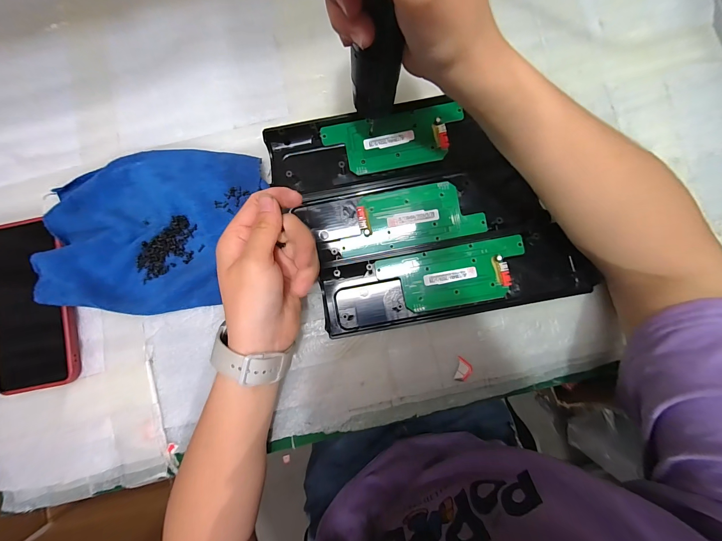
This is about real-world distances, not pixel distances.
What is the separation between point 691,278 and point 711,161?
0.169m

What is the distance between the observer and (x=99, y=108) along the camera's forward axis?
32.6cm

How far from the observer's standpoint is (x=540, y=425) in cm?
103.3

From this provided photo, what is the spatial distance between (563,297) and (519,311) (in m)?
0.043

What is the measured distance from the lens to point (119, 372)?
0.994ft

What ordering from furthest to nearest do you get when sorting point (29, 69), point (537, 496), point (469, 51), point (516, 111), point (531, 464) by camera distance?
point (29, 69) → point (531, 464) → point (537, 496) → point (516, 111) → point (469, 51)

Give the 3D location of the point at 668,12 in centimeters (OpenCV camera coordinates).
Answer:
(30.2, -25.3, 30.4)

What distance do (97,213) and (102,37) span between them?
0.203 metres

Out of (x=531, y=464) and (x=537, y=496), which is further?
(x=531, y=464)

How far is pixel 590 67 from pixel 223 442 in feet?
1.586

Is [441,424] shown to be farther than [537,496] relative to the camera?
Yes

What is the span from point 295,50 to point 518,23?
230mm

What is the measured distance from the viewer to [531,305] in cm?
29.5

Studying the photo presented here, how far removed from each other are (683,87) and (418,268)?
0.311 metres

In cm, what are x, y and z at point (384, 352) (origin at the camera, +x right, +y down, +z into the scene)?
(2.3, 7.9, 29.9)

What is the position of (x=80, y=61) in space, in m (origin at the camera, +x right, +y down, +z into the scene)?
(-0.302, -0.225, 0.333)

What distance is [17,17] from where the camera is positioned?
332 millimetres

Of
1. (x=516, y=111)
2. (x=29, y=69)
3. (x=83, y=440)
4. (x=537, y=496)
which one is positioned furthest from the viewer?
(x=29, y=69)

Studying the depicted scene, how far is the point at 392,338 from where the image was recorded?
0.982 ft

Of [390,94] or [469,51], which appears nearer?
[469,51]

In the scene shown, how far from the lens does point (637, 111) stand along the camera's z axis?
0.303 metres

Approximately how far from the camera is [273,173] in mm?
304

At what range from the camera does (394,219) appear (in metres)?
0.295
